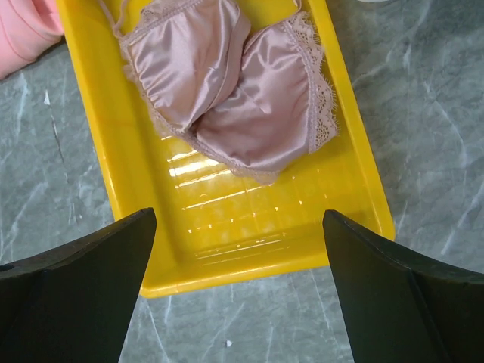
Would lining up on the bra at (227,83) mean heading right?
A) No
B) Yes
A) No
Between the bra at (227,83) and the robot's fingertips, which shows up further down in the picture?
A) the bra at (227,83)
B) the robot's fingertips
B) the robot's fingertips
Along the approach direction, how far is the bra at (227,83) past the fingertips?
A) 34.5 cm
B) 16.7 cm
B) 16.7 cm
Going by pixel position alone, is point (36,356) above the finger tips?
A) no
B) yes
A) no
